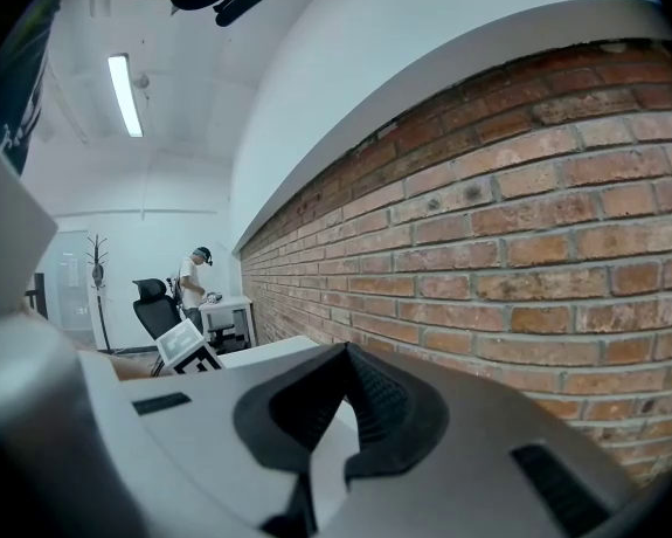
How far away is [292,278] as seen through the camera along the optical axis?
37.56 inches

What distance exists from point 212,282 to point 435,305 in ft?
10.301

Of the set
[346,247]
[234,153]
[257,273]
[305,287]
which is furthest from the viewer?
[234,153]

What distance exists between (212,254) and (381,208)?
3.027m

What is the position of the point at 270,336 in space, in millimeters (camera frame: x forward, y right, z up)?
(1494, -584, -601)

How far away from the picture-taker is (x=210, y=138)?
2041 mm

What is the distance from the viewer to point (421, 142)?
32.7 centimetres

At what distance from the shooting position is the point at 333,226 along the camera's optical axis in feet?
2.044

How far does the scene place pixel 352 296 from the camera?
569mm

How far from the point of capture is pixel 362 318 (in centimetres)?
53.5

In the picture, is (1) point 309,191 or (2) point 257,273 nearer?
(1) point 309,191

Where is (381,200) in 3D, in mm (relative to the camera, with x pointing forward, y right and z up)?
(442, 122, 183)

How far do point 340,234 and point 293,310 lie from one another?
581 millimetres

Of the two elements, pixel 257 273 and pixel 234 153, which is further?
pixel 234 153

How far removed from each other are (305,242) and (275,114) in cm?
74.3

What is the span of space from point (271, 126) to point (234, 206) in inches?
61.52

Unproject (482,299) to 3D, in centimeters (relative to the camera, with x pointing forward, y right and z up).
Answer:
(27.0, 27.2, -6.2)

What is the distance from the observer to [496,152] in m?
0.211

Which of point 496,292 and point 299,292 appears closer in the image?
point 496,292

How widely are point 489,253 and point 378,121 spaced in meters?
0.388

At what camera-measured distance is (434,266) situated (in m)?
0.345

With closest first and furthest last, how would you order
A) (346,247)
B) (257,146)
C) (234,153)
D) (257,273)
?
(346,247) → (257,146) → (257,273) → (234,153)

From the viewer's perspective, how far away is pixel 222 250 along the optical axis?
2682mm
